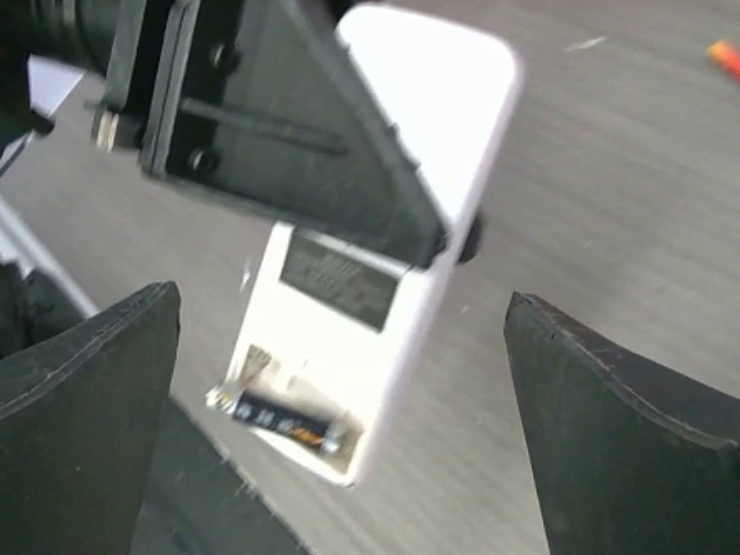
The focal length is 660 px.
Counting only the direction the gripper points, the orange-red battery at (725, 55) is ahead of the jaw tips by 251 millimeters.
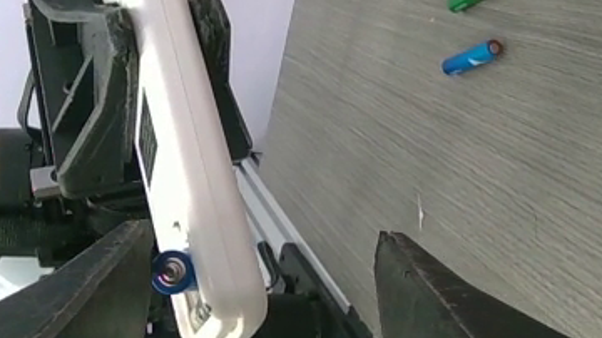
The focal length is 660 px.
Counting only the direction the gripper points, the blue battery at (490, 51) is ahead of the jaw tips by 190 millimeters.
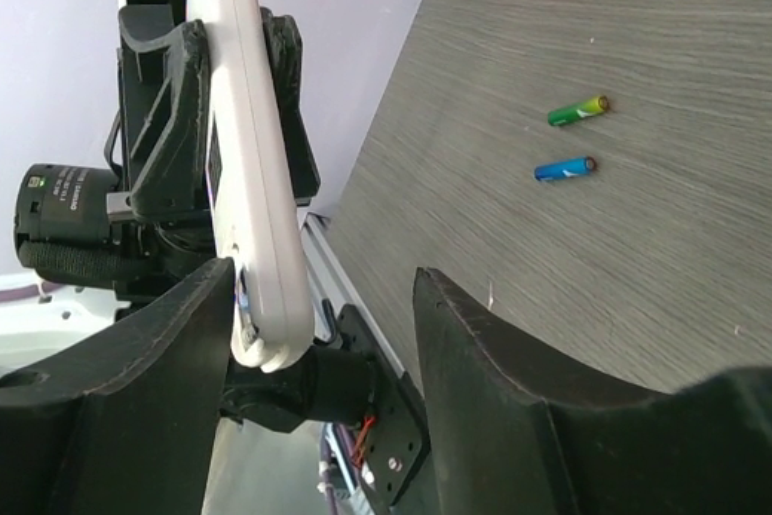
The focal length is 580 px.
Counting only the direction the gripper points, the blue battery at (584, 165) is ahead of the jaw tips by 159 millimeters.
